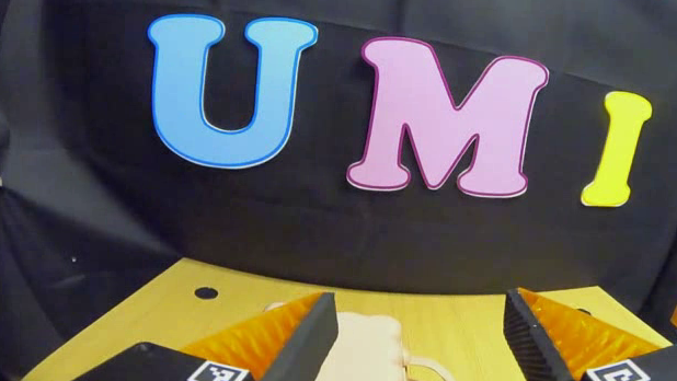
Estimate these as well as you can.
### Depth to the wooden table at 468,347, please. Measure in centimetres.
61.1 cm

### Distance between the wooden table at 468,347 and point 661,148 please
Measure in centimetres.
69.9 cm

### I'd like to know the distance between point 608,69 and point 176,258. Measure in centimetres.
118.5 cm

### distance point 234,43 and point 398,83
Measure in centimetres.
32.1 cm

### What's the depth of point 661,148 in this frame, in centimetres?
57.5 cm

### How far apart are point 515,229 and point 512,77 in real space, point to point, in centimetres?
36.5 cm

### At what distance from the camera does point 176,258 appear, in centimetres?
88.3 cm

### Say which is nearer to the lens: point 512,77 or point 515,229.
Point 512,77

